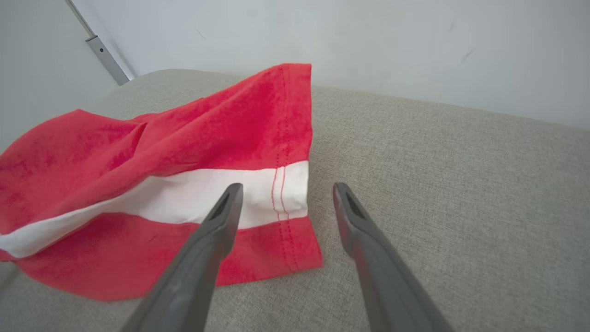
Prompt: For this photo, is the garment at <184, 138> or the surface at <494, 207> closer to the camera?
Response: the garment at <184, 138>

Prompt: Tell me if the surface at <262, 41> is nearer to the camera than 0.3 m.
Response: nope

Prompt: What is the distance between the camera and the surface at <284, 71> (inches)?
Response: 5.0 in

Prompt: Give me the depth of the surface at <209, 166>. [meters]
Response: 0.139 m

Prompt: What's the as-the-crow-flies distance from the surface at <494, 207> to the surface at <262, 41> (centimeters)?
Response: 47.7 cm

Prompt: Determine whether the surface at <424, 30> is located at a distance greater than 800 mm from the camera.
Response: nope

